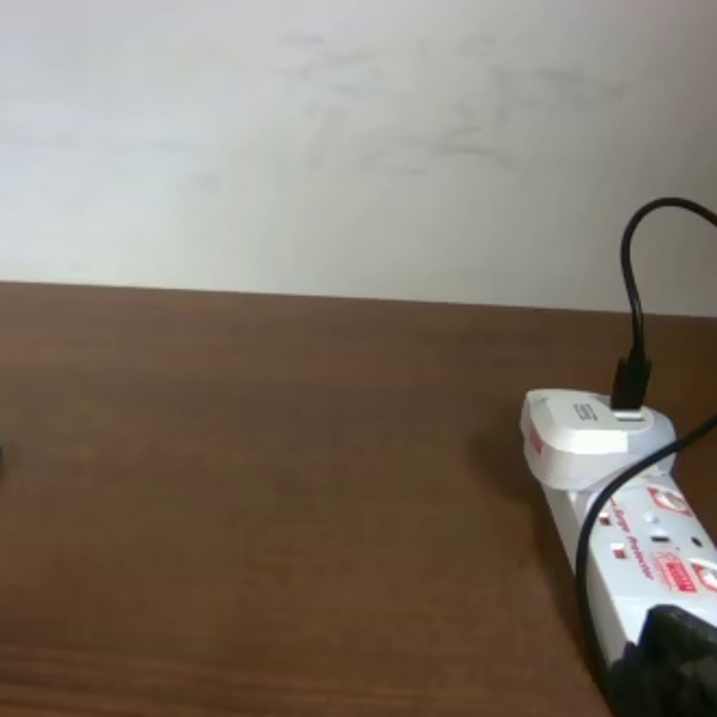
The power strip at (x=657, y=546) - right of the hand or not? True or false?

True

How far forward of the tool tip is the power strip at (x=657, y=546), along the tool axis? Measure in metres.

Roughly 0.191 metres

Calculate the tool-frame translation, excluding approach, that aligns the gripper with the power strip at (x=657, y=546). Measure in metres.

Right: 0.162 metres and down: 0.135 metres

